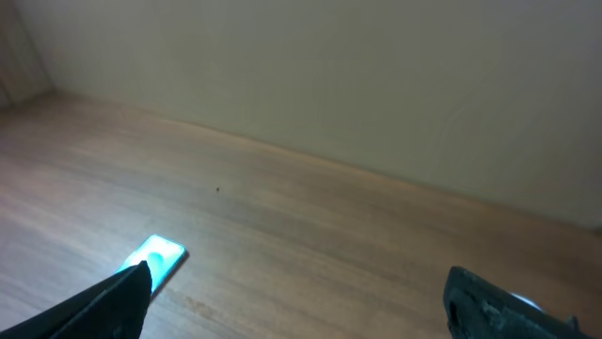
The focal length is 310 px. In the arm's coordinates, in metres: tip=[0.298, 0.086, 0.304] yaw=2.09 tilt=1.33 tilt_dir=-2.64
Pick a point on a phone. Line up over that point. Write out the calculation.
Phone: pixel (160, 250)
Where the gripper would land: below the picture
Gap right in the picture ≈ -0.193 m
Gap up in the picture ≈ 0.228 m
Picture right, in the arm's axes = (cos(yaw), sin(yaw)) = (cos(2.09), sin(2.09)) = (-0.496, 0.868)
Picture up, in the arm's axes = (-sin(yaw), cos(yaw)) = (-0.868, -0.496)
Move = gap right * picture right + gap up * picture up = -0.193 * (-0.496, 0.868) + 0.228 * (-0.868, -0.496) = (-0.102, -0.281) m
Goal = tip + move = (0.298, 0.086) + (-0.102, -0.281) = (0.196, -0.195) m
Length of the move = sqrt((-0.102)^2 + (-0.281)^2) = 0.299 m
Already lined up (within 0.02 m)? 0.299 >= 0.02, so no
